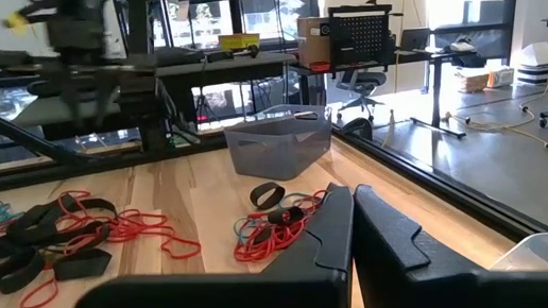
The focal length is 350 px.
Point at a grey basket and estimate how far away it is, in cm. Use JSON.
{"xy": [278, 142], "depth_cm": 54.6}
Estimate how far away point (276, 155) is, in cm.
55.7
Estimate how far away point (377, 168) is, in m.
0.593
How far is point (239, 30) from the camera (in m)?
1.569
